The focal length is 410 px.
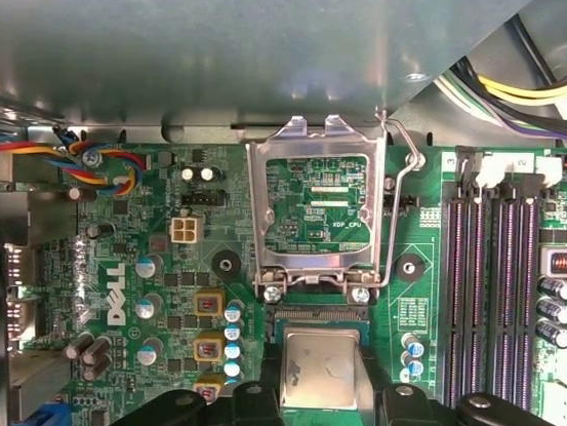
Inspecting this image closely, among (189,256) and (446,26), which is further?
(189,256)

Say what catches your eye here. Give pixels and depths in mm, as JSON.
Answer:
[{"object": "cpu", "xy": [320, 368], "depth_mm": 159}, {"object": "grey metal box", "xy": [219, 28], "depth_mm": 68}, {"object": "green motherboard", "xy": [148, 254], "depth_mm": 168}]

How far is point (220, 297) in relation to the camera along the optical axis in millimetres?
161

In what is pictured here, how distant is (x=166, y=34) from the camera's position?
0.071 meters

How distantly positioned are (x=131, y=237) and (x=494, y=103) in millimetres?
150

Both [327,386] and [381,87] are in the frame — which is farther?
[327,386]

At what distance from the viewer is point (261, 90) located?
0.110m

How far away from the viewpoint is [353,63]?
85mm

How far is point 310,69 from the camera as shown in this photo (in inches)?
3.56

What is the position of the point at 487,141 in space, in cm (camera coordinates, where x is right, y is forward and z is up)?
(8.6, 16.8, 3.0)

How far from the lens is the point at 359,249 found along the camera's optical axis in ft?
0.537

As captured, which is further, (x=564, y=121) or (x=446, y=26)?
(x=564, y=121)

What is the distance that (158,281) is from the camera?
16.9 centimetres

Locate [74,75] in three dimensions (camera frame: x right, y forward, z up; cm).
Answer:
(-5.1, 9.8, 3.3)

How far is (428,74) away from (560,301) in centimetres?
11.8

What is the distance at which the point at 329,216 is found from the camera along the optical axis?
0.540 feet

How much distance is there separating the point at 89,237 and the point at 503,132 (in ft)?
0.573

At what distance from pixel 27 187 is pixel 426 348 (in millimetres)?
166
